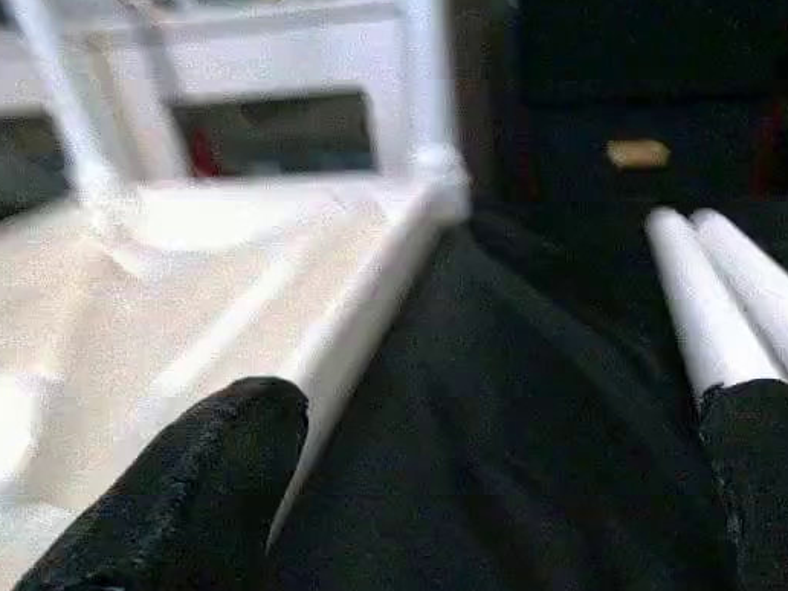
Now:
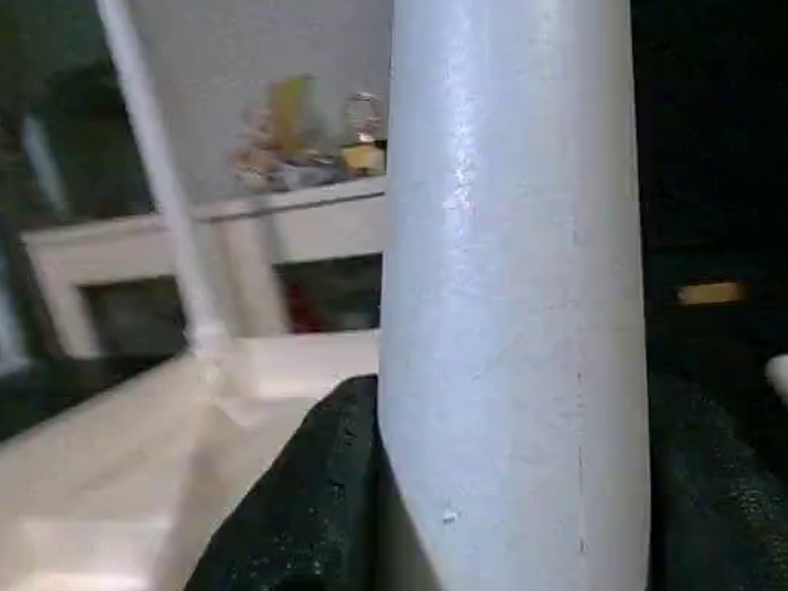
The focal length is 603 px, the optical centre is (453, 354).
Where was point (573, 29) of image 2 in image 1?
out of view
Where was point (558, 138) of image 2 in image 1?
out of view
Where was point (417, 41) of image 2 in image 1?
out of view
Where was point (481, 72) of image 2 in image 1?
out of view
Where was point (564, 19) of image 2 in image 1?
out of view
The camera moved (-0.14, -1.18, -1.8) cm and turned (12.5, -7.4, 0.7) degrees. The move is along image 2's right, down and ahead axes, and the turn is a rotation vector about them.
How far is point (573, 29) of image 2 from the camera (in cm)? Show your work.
In image 1: out of view, so can't triangulate
Depth by eye ≈ 9.6 cm
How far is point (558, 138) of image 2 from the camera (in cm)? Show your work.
In image 1: out of view, so can't triangulate
Depth by eye ≈ 9.3 cm
